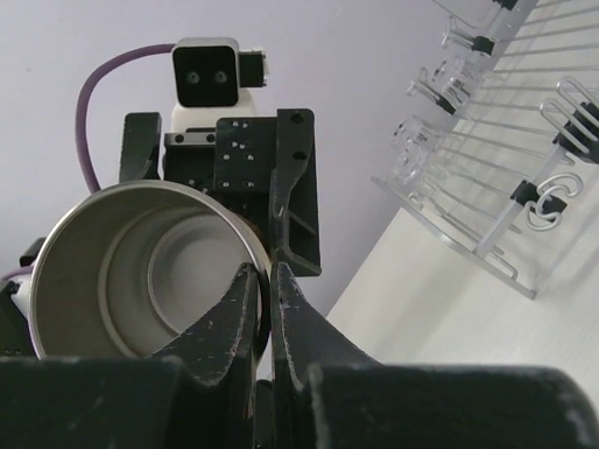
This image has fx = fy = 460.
The range from the camera to point column 104, row 269 is 17.2 centimetres.
The range from the camera to point column 36, row 286 is 14.5 centimetres.
The range from the camera to point column 131, row 241 is 17.8 centimetres.
The range from the camera to point column 93, row 105 is 73.0 centimetres.
The range from the camera to point column 598, row 240 is 38.7 centimetres.
